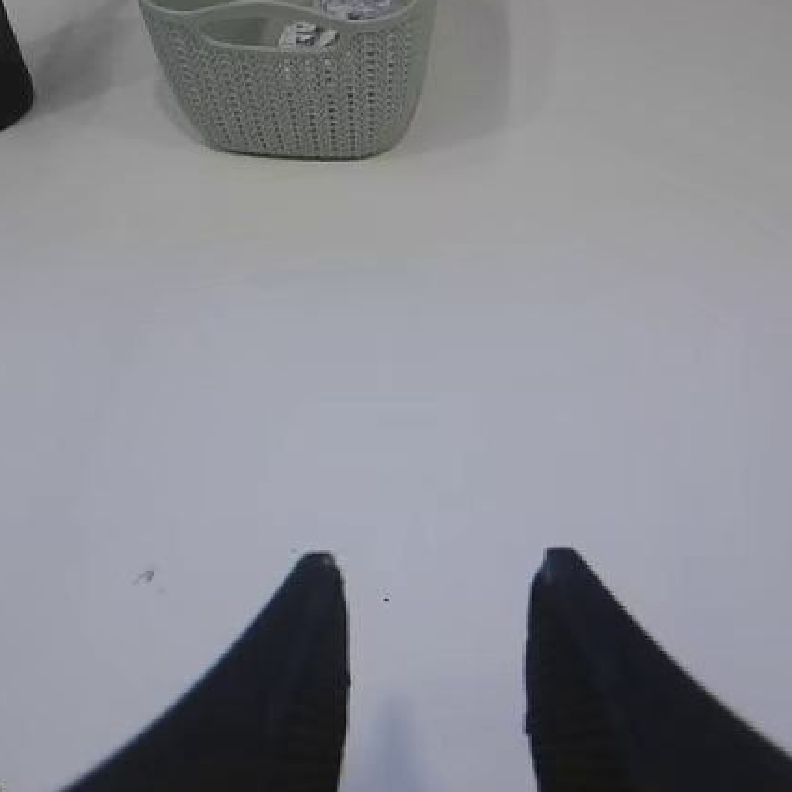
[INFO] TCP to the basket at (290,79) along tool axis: 39.6 cm.
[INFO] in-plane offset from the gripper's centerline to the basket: 6.5 cm left, then 2.2 cm up.
